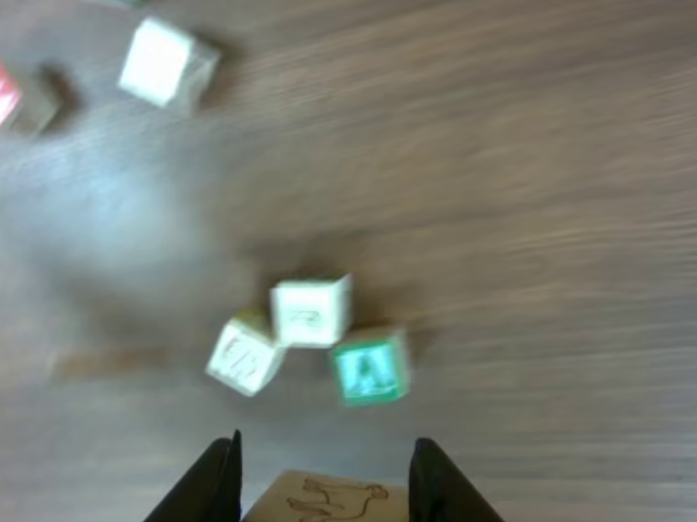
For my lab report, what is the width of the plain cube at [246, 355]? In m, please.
0.034 m
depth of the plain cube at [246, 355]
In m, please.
0.267 m
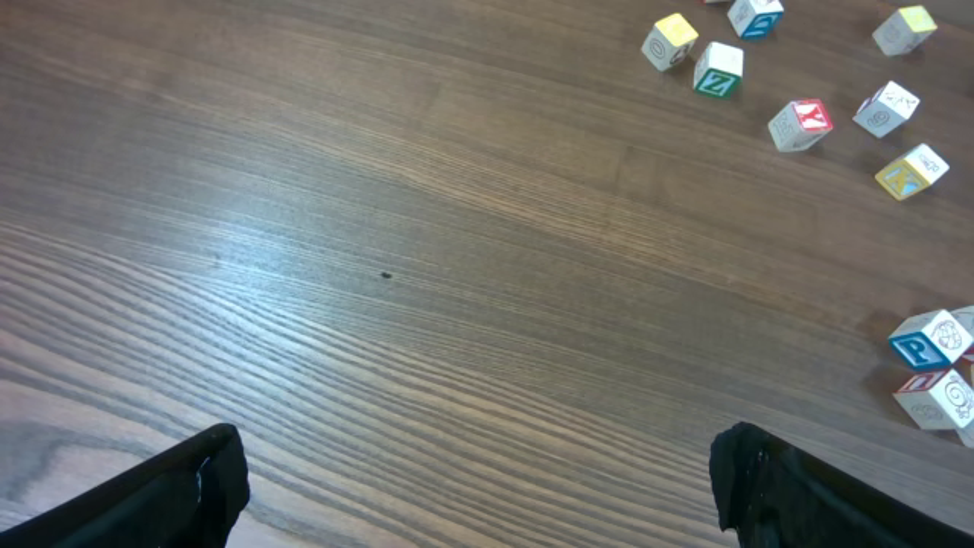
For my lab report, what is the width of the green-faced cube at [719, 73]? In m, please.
0.038 m
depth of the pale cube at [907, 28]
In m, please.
0.465 m
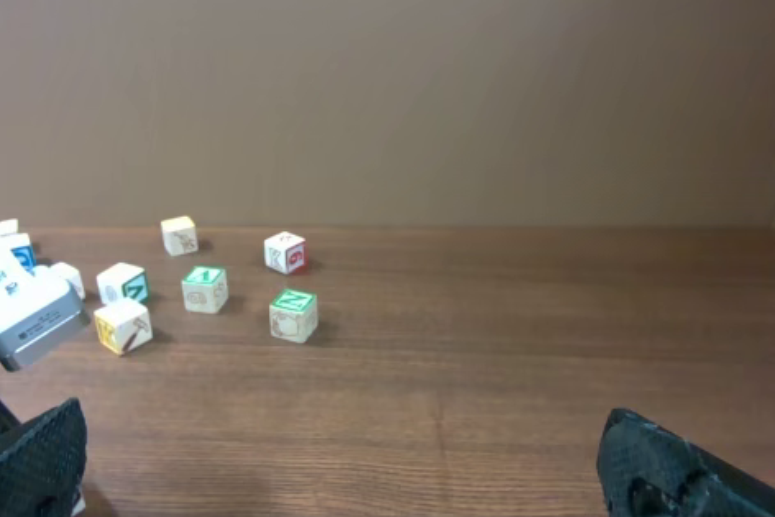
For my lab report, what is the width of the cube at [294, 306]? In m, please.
0.038 m
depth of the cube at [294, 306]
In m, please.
0.425 m
